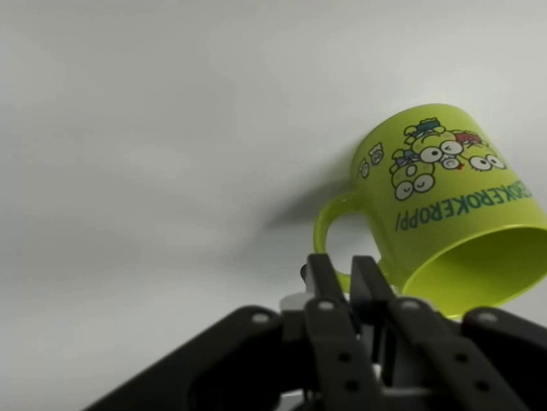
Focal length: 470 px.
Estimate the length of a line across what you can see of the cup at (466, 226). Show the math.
Physical span ≈ 12.5 cm
Edge pixels: (353, 160), (546, 273)
Apparent span = √((546 - 353)² + (273 - 160)²) = 224 px
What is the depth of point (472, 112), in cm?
28.7
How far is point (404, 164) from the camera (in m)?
0.257
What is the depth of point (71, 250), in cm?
32.4
